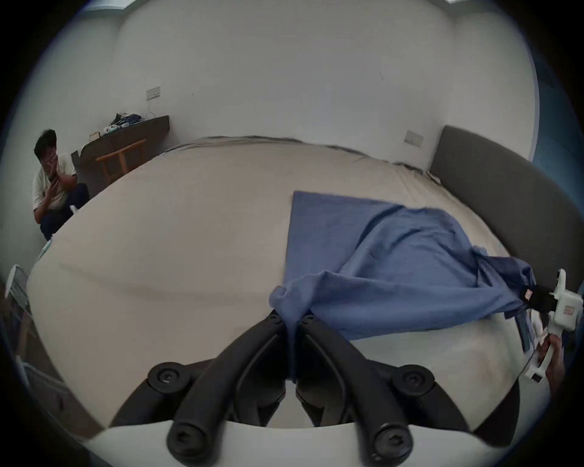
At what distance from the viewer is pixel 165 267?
23.9cm

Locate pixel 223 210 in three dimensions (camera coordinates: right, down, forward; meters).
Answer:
(-0.162, -0.056, 0.383)

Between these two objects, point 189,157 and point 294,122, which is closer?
point 189,157

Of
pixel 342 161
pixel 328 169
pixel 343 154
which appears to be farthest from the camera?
pixel 343 154

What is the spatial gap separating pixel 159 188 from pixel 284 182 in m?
0.424

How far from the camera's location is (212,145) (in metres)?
0.900

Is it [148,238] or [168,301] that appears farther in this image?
[148,238]

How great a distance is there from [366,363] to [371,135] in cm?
141.0

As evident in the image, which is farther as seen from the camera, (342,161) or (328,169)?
(342,161)

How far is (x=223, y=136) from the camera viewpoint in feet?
3.753

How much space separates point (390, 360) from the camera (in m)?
0.162

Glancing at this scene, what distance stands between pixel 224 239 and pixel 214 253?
3.7 centimetres

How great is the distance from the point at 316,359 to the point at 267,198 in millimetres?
413

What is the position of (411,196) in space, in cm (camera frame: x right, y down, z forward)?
(50.9, -16.3, 61.8)

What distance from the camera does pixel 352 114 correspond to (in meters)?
0.993

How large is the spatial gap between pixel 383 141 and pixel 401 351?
4.541 ft

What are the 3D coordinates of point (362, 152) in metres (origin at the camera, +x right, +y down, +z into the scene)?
(0.537, -0.629, 1.172)

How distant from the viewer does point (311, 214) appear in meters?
0.395

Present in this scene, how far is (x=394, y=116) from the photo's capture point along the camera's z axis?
3.114 ft

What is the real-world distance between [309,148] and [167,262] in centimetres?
100.4

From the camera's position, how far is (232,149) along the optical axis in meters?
0.840

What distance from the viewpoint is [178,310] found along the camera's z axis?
190mm

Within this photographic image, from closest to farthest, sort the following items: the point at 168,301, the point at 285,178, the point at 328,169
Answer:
the point at 168,301, the point at 285,178, the point at 328,169
